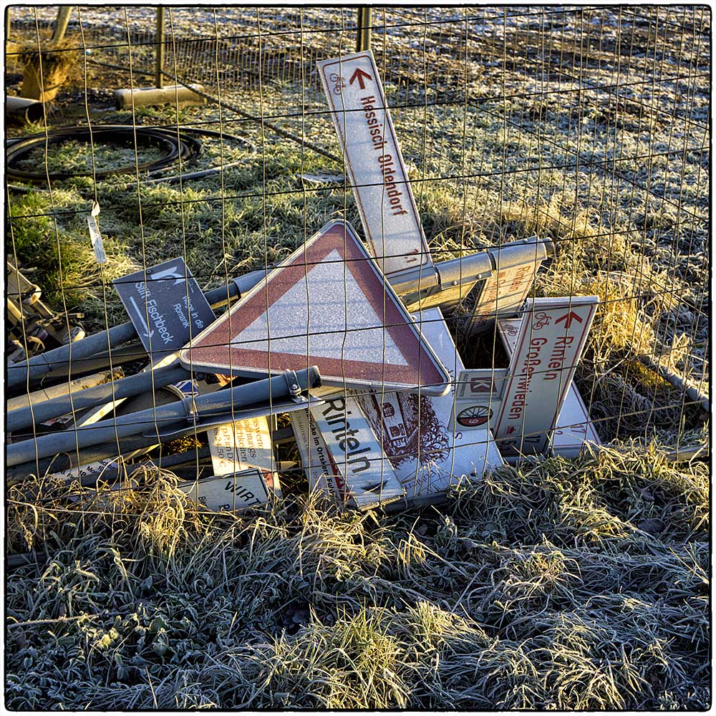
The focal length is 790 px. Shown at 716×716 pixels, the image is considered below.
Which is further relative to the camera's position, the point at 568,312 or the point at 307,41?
the point at 307,41

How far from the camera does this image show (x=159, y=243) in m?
5.63

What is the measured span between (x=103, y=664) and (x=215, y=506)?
760 millimetres

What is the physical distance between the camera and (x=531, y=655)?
266cm

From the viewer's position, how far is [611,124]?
818 cm

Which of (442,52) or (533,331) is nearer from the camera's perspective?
(533,331)

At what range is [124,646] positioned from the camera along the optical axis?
2.71m

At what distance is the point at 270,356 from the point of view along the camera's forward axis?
3.31 meters

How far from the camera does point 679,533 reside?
3320 millimetres

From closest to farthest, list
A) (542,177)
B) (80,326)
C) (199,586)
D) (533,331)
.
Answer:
1. (199,586)
2. (533,331)
3. (80,326)
4. (542,177)

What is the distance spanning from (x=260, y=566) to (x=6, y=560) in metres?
0.97

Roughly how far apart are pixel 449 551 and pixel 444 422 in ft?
2.12

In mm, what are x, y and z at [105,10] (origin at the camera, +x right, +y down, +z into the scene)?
(-3591, -4946, 11273)

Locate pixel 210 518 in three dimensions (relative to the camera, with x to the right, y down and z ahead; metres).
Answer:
(-0.60, 0.65, 3.20)

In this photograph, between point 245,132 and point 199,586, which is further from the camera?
point 245,132

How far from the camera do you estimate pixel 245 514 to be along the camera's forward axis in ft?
10.6

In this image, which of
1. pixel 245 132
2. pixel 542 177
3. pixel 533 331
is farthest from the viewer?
pixel 245 132

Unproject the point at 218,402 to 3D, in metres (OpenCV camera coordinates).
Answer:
(-0.57, 0.18, 3.25)

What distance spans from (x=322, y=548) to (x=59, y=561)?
995 mm

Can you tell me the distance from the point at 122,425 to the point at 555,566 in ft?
5.81

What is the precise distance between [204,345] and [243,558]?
88 centimetres

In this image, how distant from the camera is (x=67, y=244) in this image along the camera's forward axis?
209 inches

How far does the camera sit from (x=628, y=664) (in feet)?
8.64
